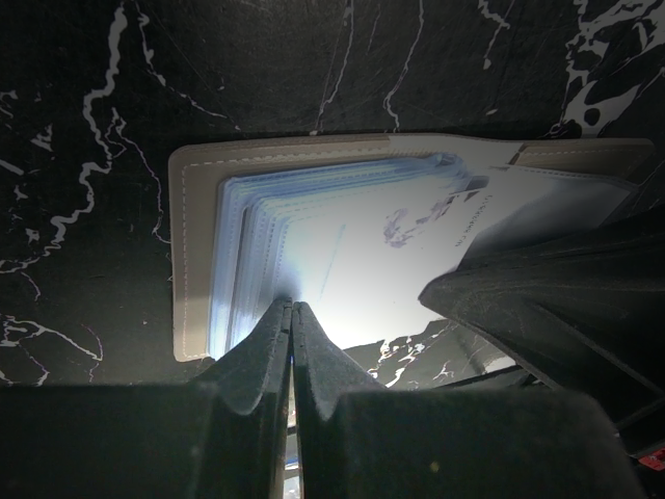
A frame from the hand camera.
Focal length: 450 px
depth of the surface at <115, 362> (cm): 16.3
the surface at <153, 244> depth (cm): 12.3
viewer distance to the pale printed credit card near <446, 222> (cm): 14.9
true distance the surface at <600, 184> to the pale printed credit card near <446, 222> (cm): 7.5
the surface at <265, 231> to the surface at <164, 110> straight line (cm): 4.1
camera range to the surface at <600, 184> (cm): 18.0
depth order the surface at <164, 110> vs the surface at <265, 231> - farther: surface at <265, 231>
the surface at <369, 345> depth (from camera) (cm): 23.7
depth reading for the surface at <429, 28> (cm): 10.4
